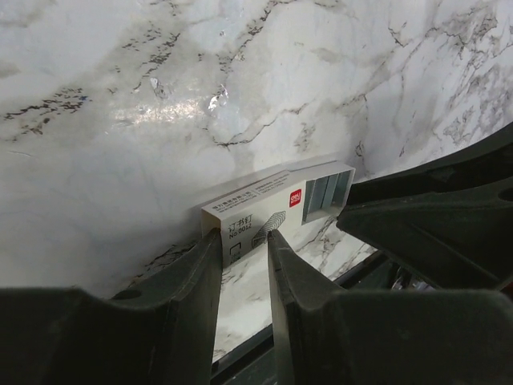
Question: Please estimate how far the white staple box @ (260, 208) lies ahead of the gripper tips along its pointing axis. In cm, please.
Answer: 0.7

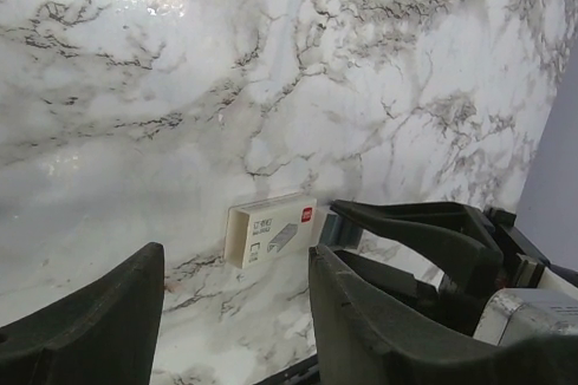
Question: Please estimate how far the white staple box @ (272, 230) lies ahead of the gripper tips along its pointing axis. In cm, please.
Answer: 6.0

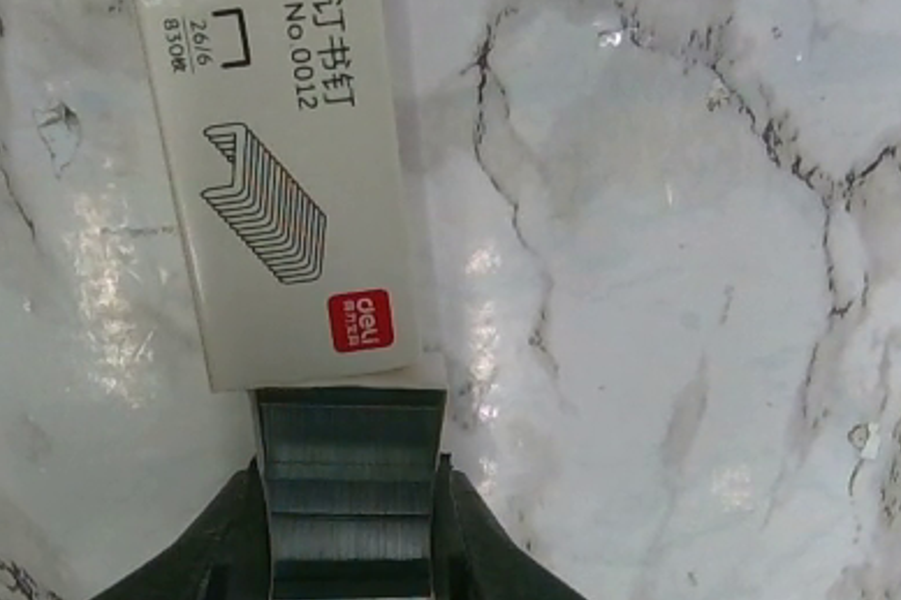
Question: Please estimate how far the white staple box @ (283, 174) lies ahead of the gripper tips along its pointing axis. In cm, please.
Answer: 1.5

